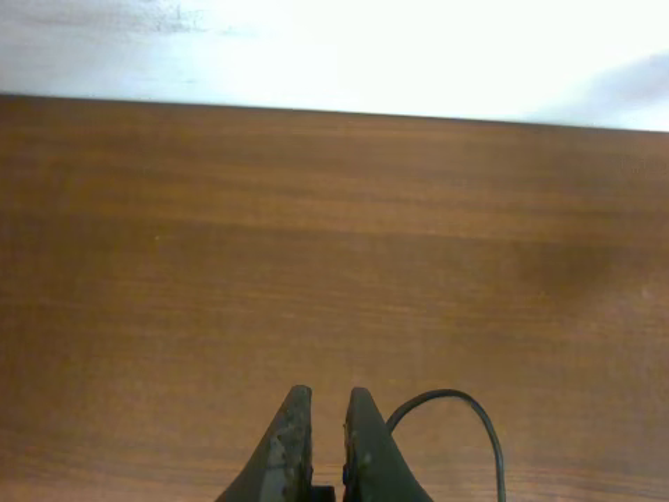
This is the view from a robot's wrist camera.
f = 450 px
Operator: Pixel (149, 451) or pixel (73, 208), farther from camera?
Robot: pixel (73, 208)
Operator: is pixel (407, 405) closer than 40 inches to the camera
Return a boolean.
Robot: true
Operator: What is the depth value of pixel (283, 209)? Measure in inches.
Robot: 20.4
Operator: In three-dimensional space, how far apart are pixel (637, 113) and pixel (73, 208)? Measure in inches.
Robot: 25.9
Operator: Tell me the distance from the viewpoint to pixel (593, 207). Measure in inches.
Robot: 20.3
